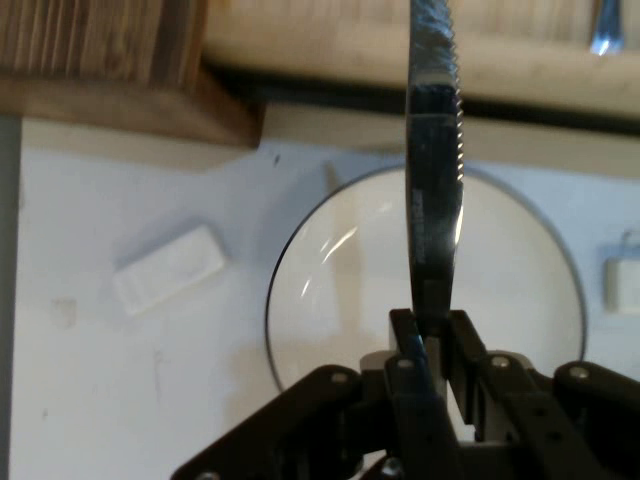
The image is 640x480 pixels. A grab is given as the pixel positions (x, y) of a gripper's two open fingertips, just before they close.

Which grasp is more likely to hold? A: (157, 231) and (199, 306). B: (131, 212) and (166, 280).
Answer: A

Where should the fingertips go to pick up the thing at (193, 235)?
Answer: [[159, 235], [193, 305]]

